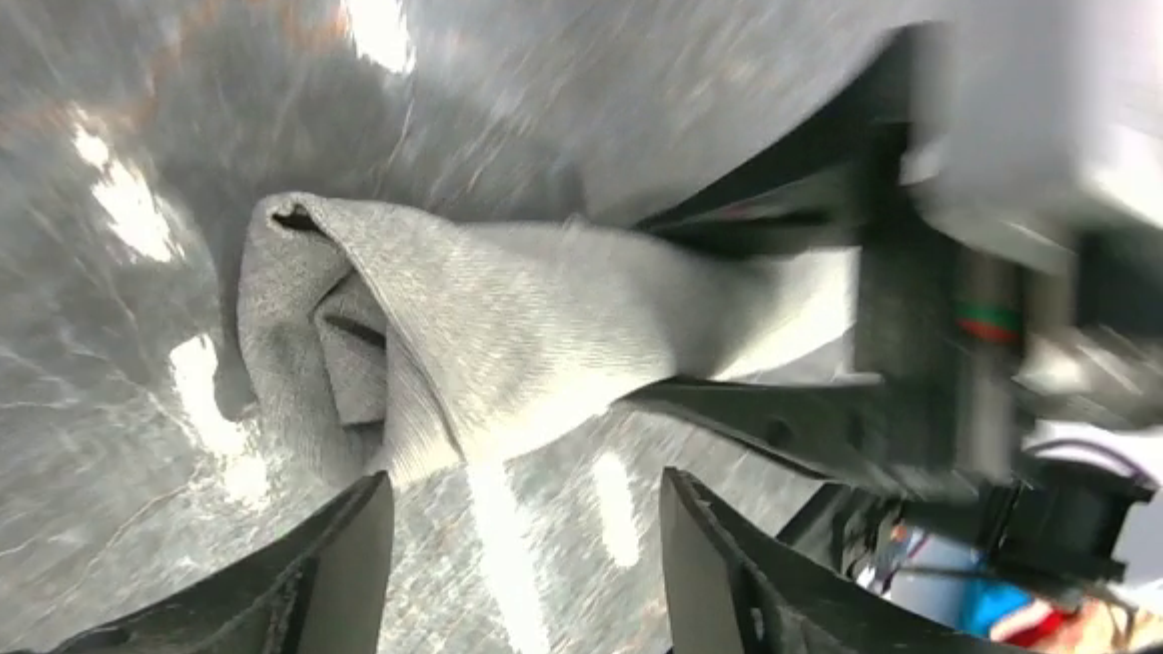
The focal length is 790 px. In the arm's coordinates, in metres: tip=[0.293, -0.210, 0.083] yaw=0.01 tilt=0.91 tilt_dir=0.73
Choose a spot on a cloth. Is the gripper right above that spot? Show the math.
Cloth: at (413, 341)
Spot straight below the gripper: (417, 442)
Offset right in the picture: about 0.001 m
Offset up in the picture: about 0.023 m
Picture right, in the arm's axes = (cos(yaw), sin(yaw)) = (cos(0.01), sin(0.01)) = (1.000, 0.010)
Picture up, in the arm's axes = (-sin(yaw), cos(yaw)) = (-0.010, 1.000)
Move = offset right * picture right + offset up * picture up = 0.001 * (1.000, 0.010) + 0.023 * (-0.010, 1.000) = (0.001, 0.023) m
New position = tip + move = (0.293, -0.210) + (0.001, 0.023) = (0.294, -0.187) m
Length of the move = sqrt(0.001^2 + 0.023^2) = 0.023 m
Lined up (within 0.02 m)? 0.023 >= 0.02, so no
